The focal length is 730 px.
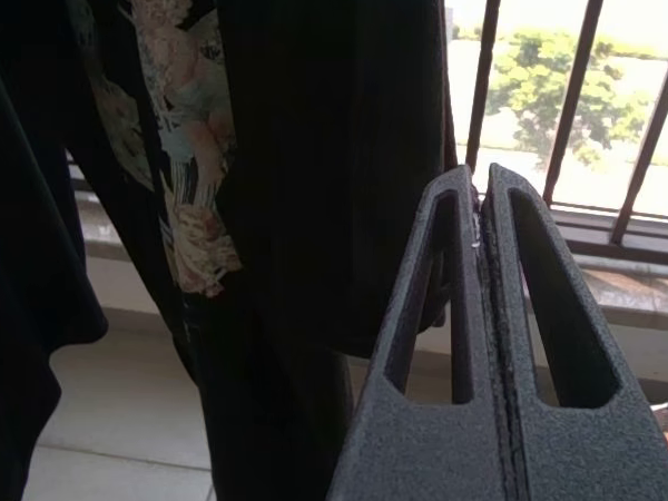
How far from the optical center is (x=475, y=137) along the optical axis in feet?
3.428

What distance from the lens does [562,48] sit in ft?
3.095

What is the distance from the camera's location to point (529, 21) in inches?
36.37

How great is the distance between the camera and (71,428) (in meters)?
1.316

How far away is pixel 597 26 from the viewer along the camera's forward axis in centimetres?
88.8

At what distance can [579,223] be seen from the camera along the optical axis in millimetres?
1150

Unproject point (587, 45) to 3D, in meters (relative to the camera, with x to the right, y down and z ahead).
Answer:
(0.331, -0.269, 0.906)

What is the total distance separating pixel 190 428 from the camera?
130.5 centimetres

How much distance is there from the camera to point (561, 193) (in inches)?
45.17

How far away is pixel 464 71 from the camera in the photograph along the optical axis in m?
0.990

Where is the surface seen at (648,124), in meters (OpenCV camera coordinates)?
(0.448, -0.180, 0.983)
